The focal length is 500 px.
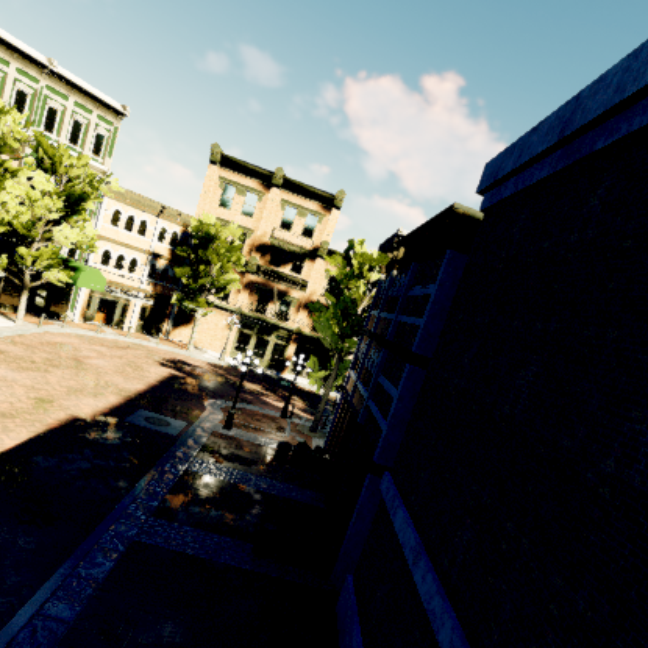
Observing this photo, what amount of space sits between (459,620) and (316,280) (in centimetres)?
3701

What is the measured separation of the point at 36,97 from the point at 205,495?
26.8 meters

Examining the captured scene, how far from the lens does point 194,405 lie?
2494cm

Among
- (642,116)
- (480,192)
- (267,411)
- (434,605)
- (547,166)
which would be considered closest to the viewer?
(642,116)

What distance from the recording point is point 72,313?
3587 cm

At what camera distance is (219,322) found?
137 ft

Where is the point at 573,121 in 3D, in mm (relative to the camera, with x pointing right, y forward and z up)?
(3386, 7005, 2666)

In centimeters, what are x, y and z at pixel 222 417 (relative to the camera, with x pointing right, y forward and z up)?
(-480, 2376, -464)

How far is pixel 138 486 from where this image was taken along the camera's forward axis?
1413 centimetres

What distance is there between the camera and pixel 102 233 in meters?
36.2

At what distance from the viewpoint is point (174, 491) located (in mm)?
14579

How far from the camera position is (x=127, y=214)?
1459 inches

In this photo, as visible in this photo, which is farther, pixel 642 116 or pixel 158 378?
pixel 158 378

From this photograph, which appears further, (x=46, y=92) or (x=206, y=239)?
(x=206, y=239)

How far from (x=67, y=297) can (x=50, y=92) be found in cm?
1208

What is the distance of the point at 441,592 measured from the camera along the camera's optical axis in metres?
6.15

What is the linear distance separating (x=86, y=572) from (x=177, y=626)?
2.29m

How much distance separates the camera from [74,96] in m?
32.6

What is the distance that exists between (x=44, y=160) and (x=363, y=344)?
802 inches

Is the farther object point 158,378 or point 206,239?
point 206,239

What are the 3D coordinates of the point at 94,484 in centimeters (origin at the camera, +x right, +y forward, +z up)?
(-638, 1380, -457)

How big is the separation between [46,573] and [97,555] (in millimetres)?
1045

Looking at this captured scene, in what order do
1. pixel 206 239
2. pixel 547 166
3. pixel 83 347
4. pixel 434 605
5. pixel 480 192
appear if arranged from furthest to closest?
pixel 206 239 → pixel 83 347 → pixel 480 192 → pixel 547 166 → pixel 434 605
